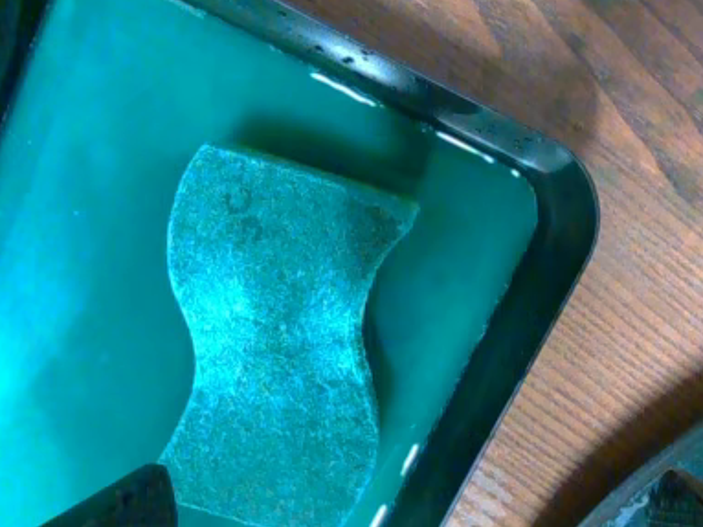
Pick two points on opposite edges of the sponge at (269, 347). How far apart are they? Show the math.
Actual size ≈ 11.4 cm
Endpoints: (239, 523), (301, 168)
Size in pixels = √((301 − 239)² + (523 − 168)²) = 360 px
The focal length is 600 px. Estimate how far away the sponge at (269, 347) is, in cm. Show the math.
Depth = focal length × actual size / size in pixels = 600 × 11.4 / 360 = 19.0 cm
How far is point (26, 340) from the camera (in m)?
0.202
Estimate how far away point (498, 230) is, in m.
0.204
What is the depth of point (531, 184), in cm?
20.0
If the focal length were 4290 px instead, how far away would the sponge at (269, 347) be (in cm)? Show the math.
Depth = focal length × actual size / size in pixels = 4290 × 11.4 / 360 = 135.8 cm
